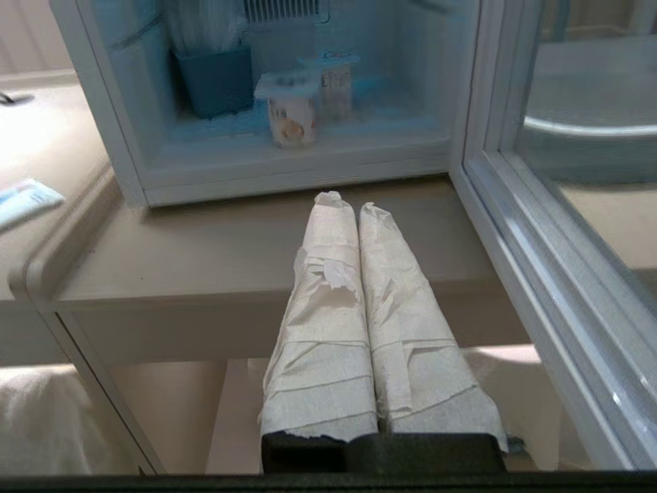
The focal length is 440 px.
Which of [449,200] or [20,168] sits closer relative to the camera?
[449,200]

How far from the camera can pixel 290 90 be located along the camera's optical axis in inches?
16.95

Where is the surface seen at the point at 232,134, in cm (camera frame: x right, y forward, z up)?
(-11.1, 50.5, 12.8)

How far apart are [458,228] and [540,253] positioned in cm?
13.3

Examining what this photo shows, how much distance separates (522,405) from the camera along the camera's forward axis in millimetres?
637

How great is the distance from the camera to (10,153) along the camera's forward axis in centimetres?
65.5

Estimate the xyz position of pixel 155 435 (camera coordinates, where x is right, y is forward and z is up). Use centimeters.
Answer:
(-23.0, 58.1, -25.0)

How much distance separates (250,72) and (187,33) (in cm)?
8.1

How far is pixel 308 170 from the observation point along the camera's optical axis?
46.7 cm

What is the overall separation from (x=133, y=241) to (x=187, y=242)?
0.057 metres

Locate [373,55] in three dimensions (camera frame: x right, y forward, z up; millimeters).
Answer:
(59, 606, 260)

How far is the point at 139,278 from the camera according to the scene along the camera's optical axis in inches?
15.76

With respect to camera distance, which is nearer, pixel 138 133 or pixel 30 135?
pixel 138 133

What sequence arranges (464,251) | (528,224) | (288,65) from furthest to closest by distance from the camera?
(288,65) > (464,251) > (528,224)

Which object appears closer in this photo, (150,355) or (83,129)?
(150,355)

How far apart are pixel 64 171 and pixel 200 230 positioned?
0.907 ft

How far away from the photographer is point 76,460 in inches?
26.76

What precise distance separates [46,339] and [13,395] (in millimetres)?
359

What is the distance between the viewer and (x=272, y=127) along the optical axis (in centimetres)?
46.0

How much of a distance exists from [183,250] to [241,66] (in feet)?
0.793

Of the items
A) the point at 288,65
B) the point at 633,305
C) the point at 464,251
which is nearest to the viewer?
the point at 633,305

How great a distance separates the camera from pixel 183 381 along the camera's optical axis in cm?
67.8

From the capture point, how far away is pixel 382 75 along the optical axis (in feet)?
1.992
